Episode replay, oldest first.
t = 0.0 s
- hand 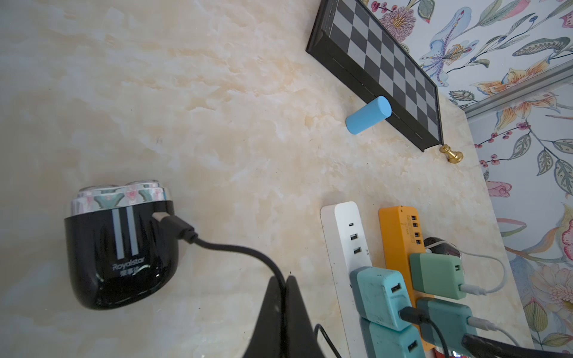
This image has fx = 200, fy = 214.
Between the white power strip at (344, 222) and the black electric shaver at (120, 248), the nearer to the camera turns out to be the black electric shaver.
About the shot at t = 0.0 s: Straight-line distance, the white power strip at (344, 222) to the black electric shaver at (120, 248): 19.3 centimeters.
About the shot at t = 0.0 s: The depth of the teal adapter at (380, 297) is 17.4 centimeters.
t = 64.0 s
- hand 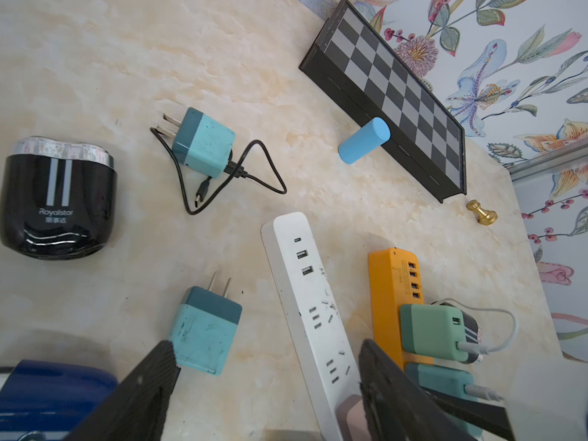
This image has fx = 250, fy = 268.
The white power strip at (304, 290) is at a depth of 21.7 centimeters.
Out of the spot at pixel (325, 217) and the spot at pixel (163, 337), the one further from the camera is the spot at pixel (325, 217).
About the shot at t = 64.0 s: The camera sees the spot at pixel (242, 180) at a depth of 24.1 centimeters.
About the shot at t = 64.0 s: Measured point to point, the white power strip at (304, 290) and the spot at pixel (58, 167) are 19.1 centimeters apart.
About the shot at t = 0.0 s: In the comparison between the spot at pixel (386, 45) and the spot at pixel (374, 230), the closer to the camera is the spot at pixel (374, 230).
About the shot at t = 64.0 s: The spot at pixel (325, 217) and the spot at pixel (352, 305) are 9.4 centimeters apart.
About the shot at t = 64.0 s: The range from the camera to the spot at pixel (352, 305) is 27.5 centimeters.
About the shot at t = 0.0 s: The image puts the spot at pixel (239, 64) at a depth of 23.9 centimeters.
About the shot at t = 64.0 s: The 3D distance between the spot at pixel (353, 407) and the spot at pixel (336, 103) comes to 33.9 centimeters.
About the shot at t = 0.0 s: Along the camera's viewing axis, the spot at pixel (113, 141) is 15.7 centimeters out.
